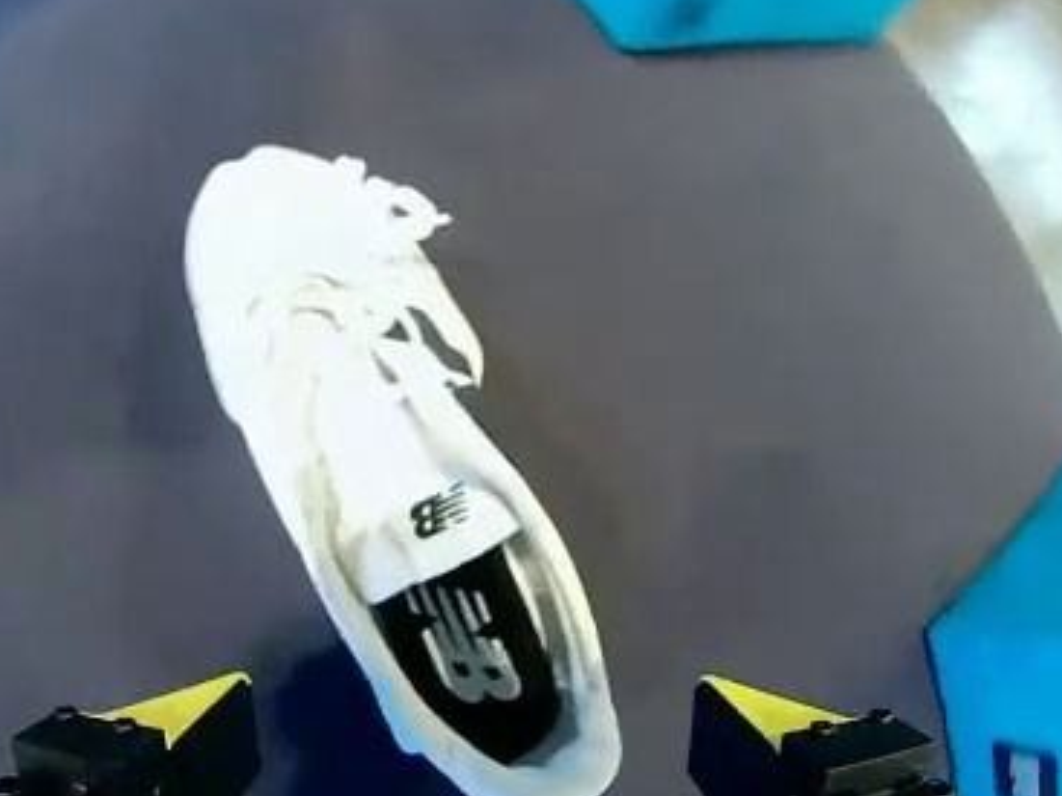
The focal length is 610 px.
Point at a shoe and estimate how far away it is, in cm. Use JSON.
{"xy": [342, 348], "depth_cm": 19.5}
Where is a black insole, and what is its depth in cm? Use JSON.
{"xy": [458, 629], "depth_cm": 22.8}
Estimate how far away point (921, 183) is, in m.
0.346
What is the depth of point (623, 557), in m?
0.278
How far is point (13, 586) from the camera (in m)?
0.240
